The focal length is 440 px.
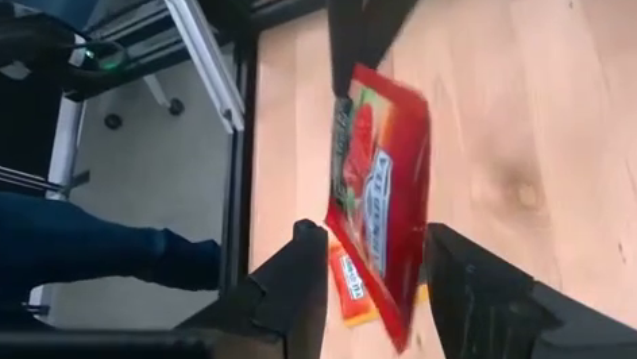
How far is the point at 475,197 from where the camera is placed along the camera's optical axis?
0.974 ft

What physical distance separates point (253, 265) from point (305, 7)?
248 millimetres

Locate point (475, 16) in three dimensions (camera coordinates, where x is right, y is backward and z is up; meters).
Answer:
(0.123, -0.336, 0.127)

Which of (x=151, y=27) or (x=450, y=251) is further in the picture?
(x=151, y=27)

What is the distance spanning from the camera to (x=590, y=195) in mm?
262

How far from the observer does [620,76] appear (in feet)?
0.893

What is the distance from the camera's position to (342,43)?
0.135 metres

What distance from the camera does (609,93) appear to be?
10.72 inches

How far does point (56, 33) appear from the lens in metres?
0.512

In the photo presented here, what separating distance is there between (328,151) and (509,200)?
15.0 cm

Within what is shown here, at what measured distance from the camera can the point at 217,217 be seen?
61.31 inches

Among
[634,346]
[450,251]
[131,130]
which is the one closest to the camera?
[634,346]

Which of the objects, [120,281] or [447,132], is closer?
[447,132]

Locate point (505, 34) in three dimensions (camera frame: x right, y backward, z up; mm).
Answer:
(140, -319, 108)

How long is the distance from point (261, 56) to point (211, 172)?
4.097ft

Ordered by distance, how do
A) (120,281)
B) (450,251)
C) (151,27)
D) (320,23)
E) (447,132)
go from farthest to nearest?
(120,281) > (151,27) > (320,23) > (447,132) > (450,251)

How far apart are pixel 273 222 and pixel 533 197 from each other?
0.206 m

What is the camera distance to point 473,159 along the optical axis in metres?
0.305

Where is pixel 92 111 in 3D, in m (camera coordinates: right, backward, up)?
(-1.109, -2.181, 0.335)

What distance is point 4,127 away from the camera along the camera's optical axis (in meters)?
1.967

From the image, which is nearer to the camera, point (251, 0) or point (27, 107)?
point (251, 0)

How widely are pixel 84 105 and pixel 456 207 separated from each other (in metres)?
2.342

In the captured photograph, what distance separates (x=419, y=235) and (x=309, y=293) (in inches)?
1.30
